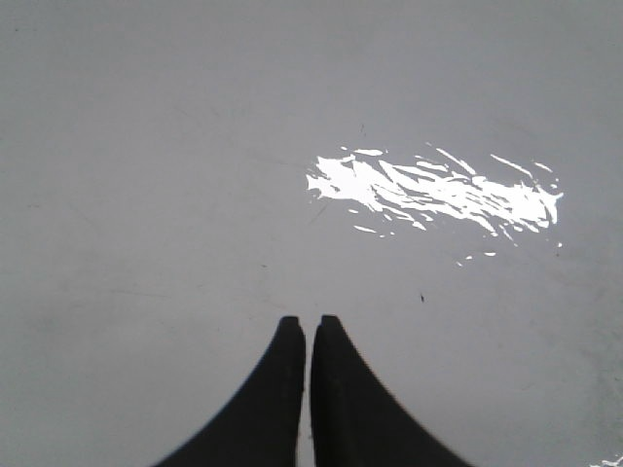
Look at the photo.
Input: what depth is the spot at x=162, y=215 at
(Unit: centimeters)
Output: 22.3 cm
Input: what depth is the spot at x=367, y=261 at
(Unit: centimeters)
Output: 23.3 cm
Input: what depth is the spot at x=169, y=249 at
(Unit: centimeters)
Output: 21.9 cm
